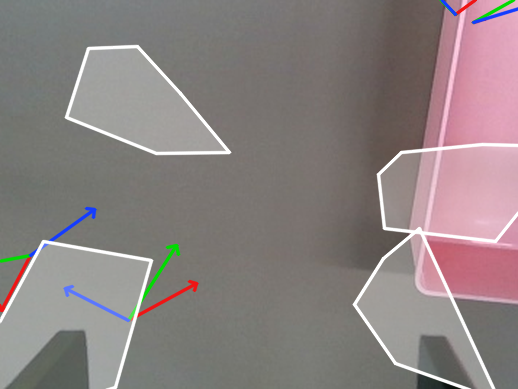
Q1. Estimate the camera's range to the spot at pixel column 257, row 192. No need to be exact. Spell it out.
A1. Fifty-nine centimetres.

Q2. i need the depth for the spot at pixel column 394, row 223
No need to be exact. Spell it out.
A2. Fifty-nine centimetres.

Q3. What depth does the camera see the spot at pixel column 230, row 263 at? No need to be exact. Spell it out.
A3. Sixty-three centimetres.

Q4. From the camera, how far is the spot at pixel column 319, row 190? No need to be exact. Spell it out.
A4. Fifty-nine centimetres.

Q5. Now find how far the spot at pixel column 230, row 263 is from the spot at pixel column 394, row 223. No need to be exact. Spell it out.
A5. Eighteen centimetres.

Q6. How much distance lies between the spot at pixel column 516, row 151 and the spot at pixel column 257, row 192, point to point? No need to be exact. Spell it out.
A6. Twenty-seven centimetres.

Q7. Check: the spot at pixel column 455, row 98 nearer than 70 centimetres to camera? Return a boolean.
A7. True

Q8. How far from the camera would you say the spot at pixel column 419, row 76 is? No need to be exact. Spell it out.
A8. Fifty-four centimetres.

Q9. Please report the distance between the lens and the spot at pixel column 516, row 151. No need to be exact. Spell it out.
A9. Fifty-five centimetres.

